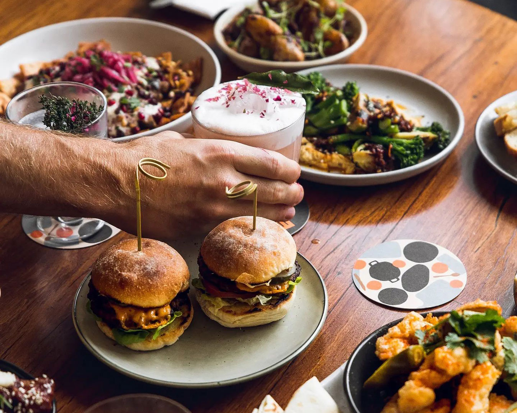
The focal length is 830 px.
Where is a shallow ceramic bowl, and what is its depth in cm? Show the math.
Position in the image: (403, 95)
Opposite edges: (302, 166), (449, 93)
Apparent span = sqrt((449 - 302)**2 + (166 - 93)**2) = 164 px
Actual span ~ 18.0 cm
Depth = focal length * actual span / apparent span = 830 * 18.0 / 164 = 91.1 cm
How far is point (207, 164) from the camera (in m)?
0.689
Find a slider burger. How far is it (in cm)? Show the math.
Position in the image: (140, 294)
Opposite edges: (124, 240), (158, 348)
Apparent span = sqrt((158 - 124)**2 + (348 - 240)**2) = 113 px
Actual span ~ 8.5 cm
Depth = focal length * actual span / apparent span = 830 * 8.5 / 113 = 62.4 cm
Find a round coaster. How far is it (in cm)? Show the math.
Position in the image: (409, 274)
Opposite edges: (352, 271), (466, 277)
Apparent span = sqrt((466 - 352)**2 + (277 - 271)**2) = 114 px
Actual span ~ 9.7 cm
Depth = focal length * actual span / apparent span = 830 * 9.7 / 114 = 70.6 cm
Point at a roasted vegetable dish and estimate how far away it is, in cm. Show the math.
Position in the image: (363, 131)
Opposite edges: (305, 120), (444, 147)
Apparent span = sqrt((444 - 305)**2 + (147 - 120)**2) = 142 px
Actual span ~ 14.4 cm
Depth = focal length * actual span / apparent span = 830 * 14.4 / 142 = 84.2 cm
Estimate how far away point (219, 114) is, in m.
0.716
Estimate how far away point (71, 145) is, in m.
0.692
